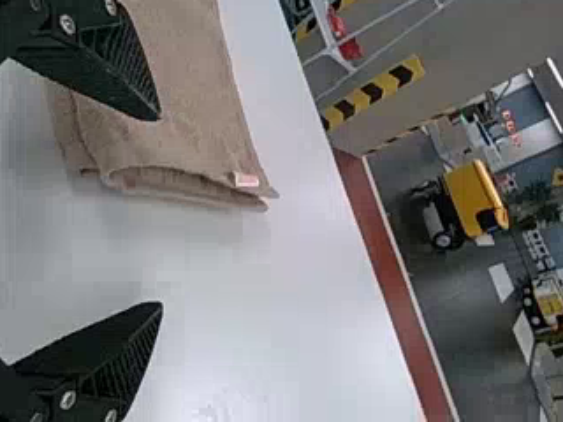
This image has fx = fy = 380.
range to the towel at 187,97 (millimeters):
330
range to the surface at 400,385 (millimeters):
451
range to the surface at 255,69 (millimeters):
490
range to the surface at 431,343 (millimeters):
2839
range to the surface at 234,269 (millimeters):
321
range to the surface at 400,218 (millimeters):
3391
